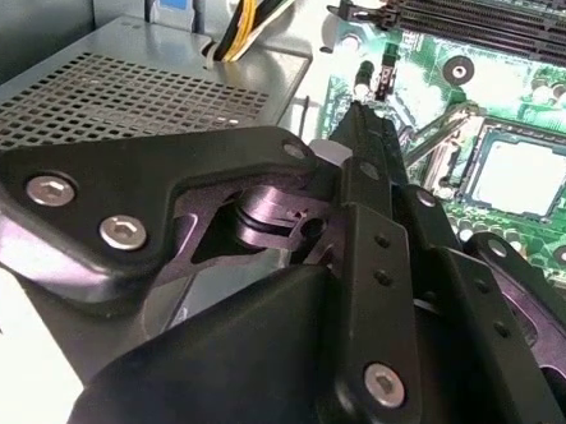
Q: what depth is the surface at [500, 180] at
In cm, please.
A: Looks like 20.6 centimetres.
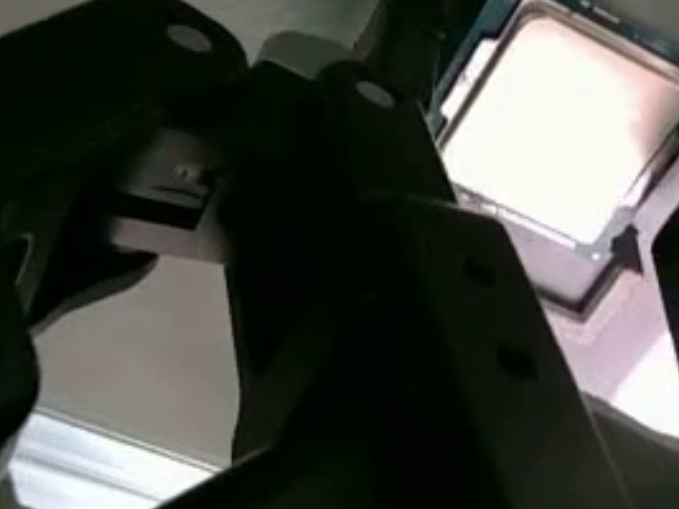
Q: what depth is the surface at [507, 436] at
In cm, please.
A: Looks like 7.4 centimetres.
